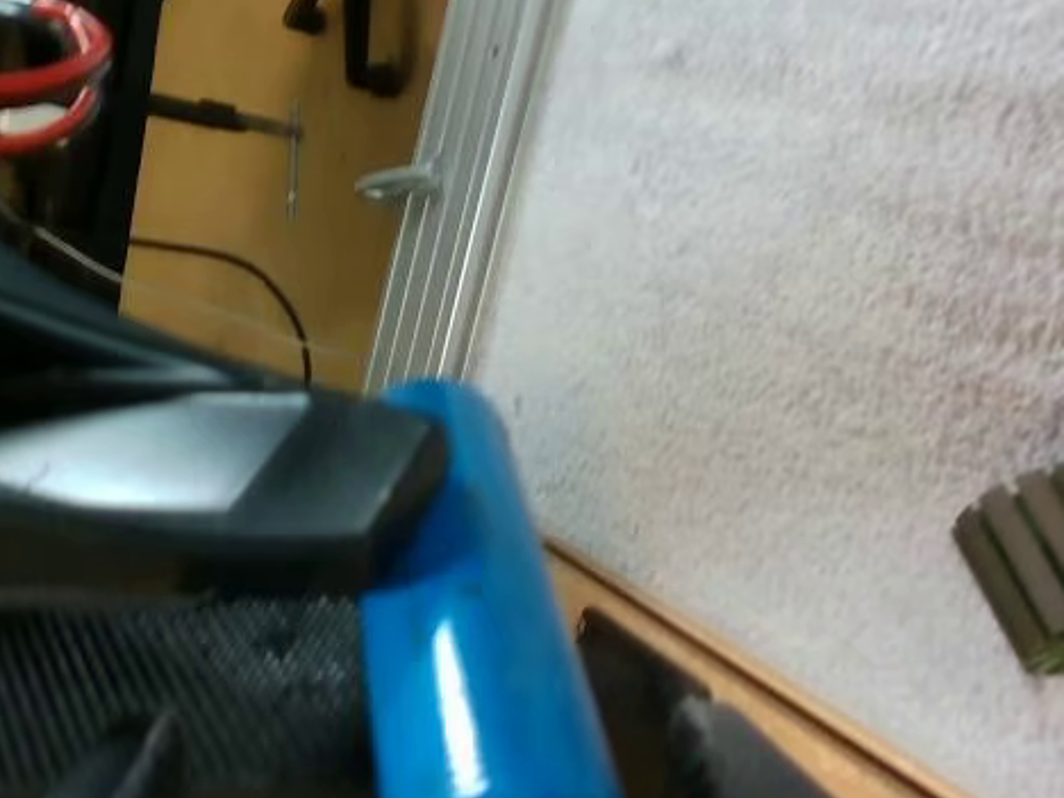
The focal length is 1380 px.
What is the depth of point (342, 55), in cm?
239.1
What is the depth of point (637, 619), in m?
0.540
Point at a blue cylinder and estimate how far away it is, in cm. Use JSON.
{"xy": [489, 746], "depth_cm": 10.3}
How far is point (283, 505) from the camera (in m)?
0.126
